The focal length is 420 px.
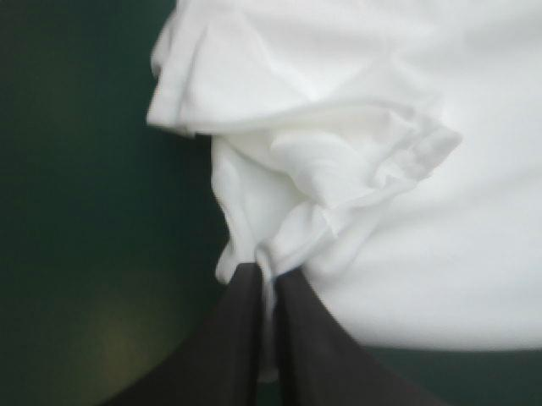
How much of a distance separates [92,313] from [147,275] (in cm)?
3.7

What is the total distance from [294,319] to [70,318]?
7.87 inches

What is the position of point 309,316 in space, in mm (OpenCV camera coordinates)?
(9, 28, 86)

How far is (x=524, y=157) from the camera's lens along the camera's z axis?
221 millimetres

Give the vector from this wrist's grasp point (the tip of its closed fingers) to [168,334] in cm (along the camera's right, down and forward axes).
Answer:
(-5.6, 5.3, 11.4)

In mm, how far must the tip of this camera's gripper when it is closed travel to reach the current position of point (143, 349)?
147

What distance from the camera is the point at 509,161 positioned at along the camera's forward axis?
8.70 inches

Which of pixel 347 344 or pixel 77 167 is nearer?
pixel 347 344

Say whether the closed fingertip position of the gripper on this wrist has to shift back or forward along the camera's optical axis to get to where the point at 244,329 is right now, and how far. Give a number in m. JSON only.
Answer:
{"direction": "back", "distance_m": 0.038}

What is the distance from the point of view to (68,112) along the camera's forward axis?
25.7 centimetres

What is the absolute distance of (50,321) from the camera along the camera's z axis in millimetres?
240

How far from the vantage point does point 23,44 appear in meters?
0.27

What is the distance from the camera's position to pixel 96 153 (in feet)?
0.83

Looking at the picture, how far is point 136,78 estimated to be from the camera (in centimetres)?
25.7

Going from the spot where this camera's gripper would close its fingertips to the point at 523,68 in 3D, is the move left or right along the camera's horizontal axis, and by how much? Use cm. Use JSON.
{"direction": "right", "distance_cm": 14.3}

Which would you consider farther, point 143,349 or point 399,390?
point 143,349

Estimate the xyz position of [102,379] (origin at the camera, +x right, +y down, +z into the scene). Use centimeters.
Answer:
(-9.1, 10.9, 23.3)

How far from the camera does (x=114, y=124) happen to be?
9.99 inches

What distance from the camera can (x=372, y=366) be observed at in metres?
0.07

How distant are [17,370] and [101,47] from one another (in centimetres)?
19.4

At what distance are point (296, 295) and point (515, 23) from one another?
9.14 inches

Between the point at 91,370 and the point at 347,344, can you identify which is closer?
the point at 347,344

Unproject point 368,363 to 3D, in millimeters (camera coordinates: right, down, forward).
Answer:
(17, 30, 70)

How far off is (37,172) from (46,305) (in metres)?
0.08

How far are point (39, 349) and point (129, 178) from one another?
108 millimetres
